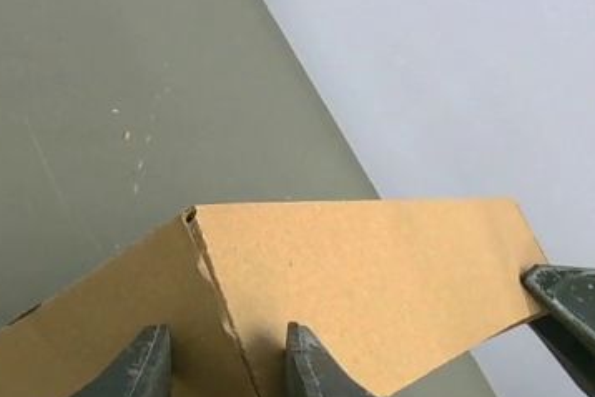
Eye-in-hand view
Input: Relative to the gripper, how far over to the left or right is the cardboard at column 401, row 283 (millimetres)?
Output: 56 mm right
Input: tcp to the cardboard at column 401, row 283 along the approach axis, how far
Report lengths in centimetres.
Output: 4.7 cm
